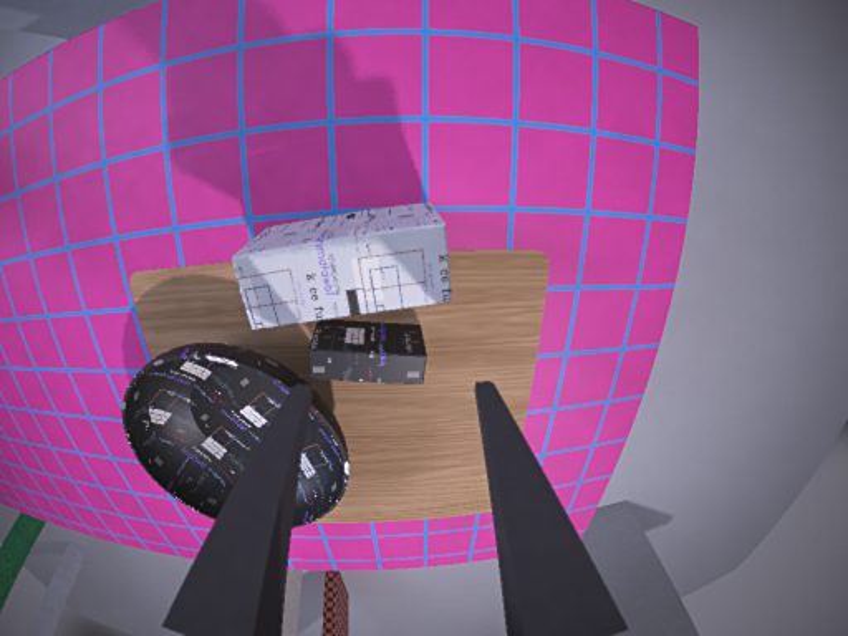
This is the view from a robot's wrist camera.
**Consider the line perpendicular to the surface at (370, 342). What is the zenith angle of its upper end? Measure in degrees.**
90

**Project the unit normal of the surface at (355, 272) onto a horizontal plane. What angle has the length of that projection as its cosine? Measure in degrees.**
90

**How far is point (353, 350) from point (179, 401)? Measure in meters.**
0.148

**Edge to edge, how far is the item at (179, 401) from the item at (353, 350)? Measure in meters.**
0.007

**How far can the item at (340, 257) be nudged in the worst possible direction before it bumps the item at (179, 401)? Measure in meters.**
0.029

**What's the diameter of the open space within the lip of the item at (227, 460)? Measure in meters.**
0.151

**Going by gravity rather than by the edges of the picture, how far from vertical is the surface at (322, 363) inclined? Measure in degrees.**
90

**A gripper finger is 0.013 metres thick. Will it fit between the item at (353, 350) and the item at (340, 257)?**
yes

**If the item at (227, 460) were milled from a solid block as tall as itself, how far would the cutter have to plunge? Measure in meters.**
0.042

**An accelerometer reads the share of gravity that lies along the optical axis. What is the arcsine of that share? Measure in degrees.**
64

